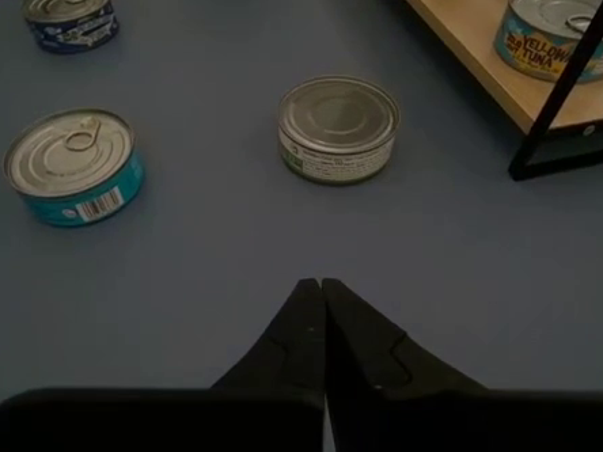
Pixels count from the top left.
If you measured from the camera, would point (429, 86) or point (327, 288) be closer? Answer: Point (327, 288).
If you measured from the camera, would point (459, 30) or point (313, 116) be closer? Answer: Point (313, 116).
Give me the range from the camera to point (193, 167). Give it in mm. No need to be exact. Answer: 322 millimetres.
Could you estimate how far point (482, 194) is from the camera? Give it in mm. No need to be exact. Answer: 311 millimetres.
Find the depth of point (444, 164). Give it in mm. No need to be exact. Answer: 328 millimetres.
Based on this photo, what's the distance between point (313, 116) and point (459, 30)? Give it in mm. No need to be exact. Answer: 150 millimetres.
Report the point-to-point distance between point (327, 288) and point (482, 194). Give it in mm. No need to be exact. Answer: 245 millimetres.
